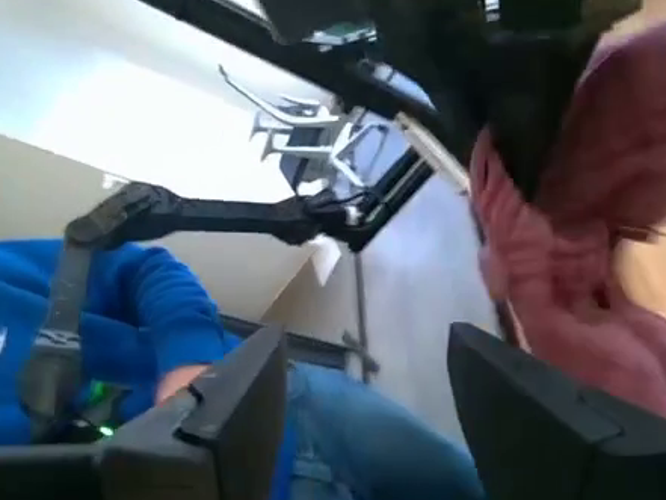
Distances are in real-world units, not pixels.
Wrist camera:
Operator: Please estimate how far the point at (237, 159) lies from the point at (413, 354). No need to be exact.
Robot: 6 ft
Operator: Please estimate how far the point at (544, 41) lies from the point at (21, 147). No need to be exact.
Robot: 10 ft
Operator: Please estimate how far the point at (453, 487) lies from the point at (225, 92). No need to be exact.
Robot: 10 ft
Operator: I'd like the distance from the camera to the point at (237, 159). No need to be exact.
Robot: 11 ft
